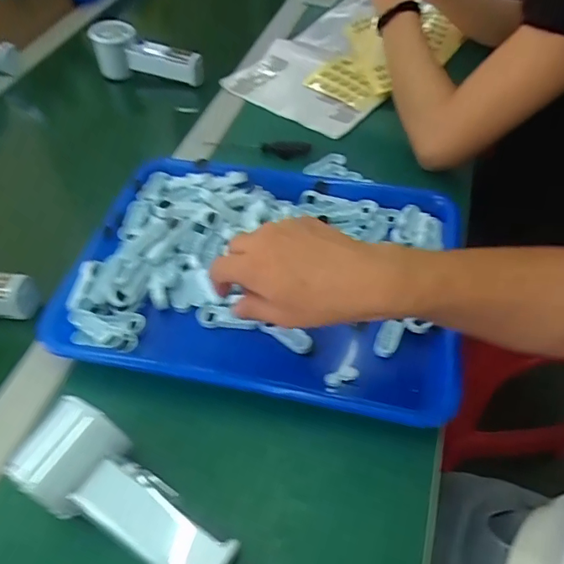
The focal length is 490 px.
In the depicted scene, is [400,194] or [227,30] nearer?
[400,194]

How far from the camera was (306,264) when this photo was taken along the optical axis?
0.30 metres

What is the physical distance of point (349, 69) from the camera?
0.65 meters

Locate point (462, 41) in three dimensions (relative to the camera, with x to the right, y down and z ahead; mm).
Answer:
(267, -356, 721)

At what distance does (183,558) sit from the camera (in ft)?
0.94

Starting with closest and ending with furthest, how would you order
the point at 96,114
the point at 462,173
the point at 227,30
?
the point at 462,173 < the point at 96,114 < the point at 227,30

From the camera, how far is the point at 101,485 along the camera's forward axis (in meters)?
0.31

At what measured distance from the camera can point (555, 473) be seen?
1.06 metres

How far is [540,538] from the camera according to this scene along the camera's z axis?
378mm

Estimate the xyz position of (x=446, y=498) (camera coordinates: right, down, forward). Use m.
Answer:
(0.143, 0.189, 0.425)

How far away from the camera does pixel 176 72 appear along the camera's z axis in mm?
646

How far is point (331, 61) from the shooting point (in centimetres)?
66.1

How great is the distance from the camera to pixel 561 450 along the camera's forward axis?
1.03 metres

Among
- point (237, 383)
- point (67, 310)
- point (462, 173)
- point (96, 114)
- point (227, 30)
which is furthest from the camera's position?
point (227, 30)

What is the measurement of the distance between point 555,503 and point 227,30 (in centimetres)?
145.9

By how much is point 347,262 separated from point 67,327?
0.24m

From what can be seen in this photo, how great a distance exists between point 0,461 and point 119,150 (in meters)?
0.79

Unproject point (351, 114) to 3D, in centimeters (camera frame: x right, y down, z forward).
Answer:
(8.7, -21.1, 61.2)

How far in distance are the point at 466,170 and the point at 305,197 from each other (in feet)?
0.69

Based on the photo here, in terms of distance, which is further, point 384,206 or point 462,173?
point 462,173

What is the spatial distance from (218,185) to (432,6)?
441mm

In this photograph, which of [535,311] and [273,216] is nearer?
[535,311]

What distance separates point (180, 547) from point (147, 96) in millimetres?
606
